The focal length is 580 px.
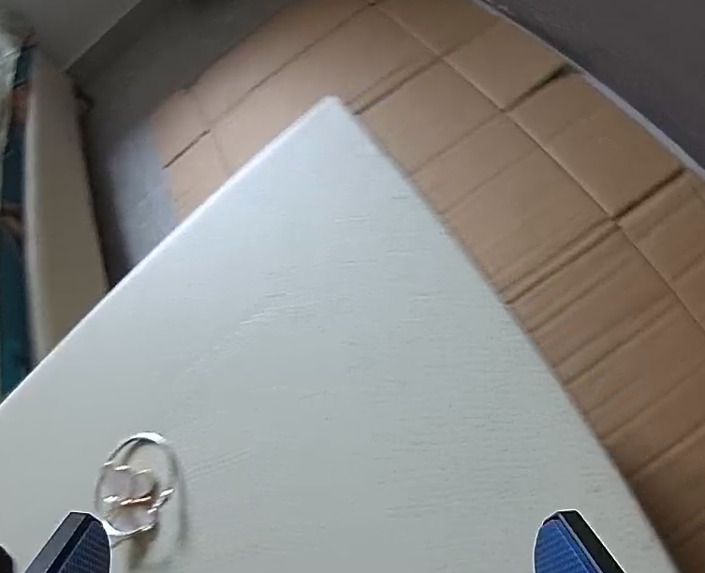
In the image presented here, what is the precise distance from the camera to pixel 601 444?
0.521 ft

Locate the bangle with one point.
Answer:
(138, 482)

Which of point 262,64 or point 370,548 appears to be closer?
point 370,548

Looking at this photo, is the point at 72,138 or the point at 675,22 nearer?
the point at 675,22

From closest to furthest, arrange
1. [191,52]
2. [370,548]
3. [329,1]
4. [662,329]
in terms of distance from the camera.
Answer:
[370,548] → [662,329] → [329,1] → [191,52]

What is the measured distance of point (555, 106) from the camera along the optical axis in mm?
765

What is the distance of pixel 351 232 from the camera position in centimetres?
24.2

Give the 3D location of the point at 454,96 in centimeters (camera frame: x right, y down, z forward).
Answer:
(16.0, -29.8, 86.0)

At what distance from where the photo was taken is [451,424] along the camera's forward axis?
18.6cm

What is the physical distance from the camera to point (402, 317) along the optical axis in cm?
21.3

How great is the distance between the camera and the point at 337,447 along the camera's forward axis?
20.4 centimetres

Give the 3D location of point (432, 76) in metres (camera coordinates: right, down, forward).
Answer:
(0.133, -0.349, 0.904)

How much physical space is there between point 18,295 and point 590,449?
2.427 ft

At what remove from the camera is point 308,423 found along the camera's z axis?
214 millimetres

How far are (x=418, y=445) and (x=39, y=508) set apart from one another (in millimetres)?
225

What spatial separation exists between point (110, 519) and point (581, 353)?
52.0 cm

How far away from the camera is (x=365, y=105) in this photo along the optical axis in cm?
94.9

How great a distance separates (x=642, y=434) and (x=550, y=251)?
0.247 m
